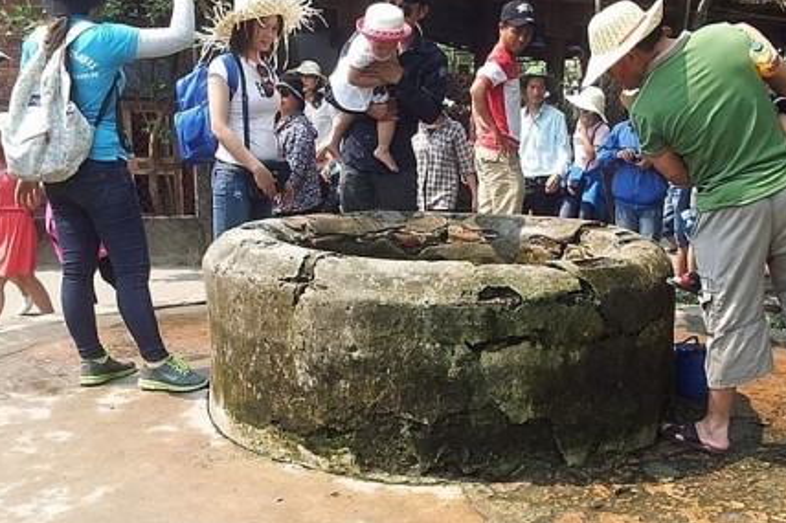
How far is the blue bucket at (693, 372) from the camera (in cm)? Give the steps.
Edge pixels: (688, 337), (691, 400)
True size ≈ 26.2 cm
Size in pixels = sqrt((691 - 688)^2 + (400 - 337)^2) = 63 px
Focal length ≈ 980 px
Distance from the camera = focal length * true size / size in pixels = 980 * 26.2 / 63 = 407.6 cm
